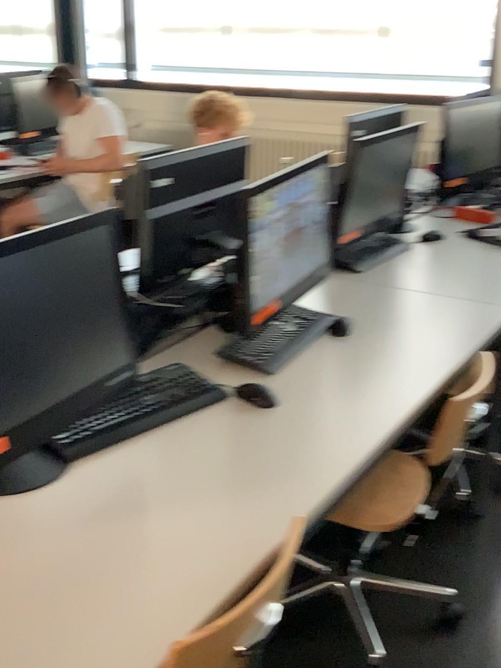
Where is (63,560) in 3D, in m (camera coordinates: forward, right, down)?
(1.36, -0.30, 0.37)

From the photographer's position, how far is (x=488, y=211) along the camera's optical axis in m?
3.65

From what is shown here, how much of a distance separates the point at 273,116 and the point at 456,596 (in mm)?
1899

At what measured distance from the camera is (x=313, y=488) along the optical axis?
1.59 meters

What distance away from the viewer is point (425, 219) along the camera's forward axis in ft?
11.6

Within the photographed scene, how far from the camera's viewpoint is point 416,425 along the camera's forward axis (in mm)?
1875

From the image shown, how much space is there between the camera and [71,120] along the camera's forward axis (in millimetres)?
4827

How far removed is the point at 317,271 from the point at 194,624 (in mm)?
1380

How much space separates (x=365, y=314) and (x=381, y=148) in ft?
2.17

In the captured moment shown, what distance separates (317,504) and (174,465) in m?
0.31

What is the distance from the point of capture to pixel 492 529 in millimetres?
2751

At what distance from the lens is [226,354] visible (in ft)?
7.17

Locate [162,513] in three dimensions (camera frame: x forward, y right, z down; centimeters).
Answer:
(150, -16, 32)

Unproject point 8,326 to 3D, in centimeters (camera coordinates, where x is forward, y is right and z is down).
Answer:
(145, -42, -1)

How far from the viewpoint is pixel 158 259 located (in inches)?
101

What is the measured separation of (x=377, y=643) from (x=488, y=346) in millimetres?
831

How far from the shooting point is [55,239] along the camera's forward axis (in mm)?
1554

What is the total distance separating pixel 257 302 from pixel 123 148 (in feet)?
10.2
